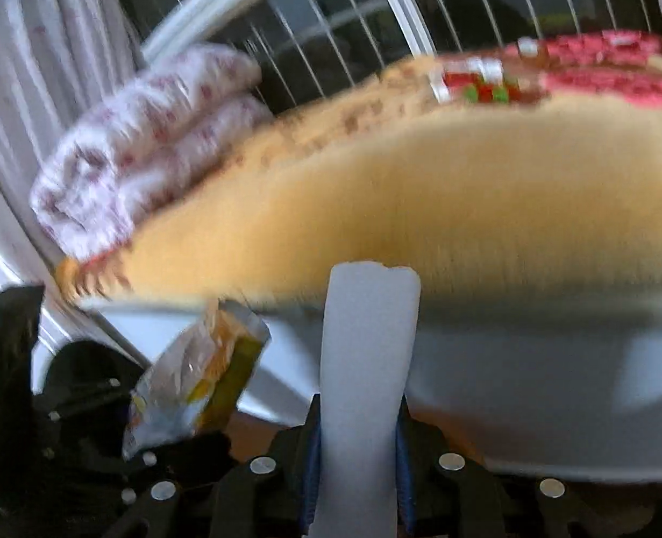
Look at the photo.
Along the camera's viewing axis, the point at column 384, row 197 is 0.187 m out.
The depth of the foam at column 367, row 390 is 0.095 m.
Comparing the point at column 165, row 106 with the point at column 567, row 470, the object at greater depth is the point at column 165, row 106.
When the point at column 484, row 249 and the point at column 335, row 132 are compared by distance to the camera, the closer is the point at column 484, row 249.
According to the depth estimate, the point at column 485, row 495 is 0.054 m from the camera.
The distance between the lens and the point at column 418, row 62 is 0.608 m.
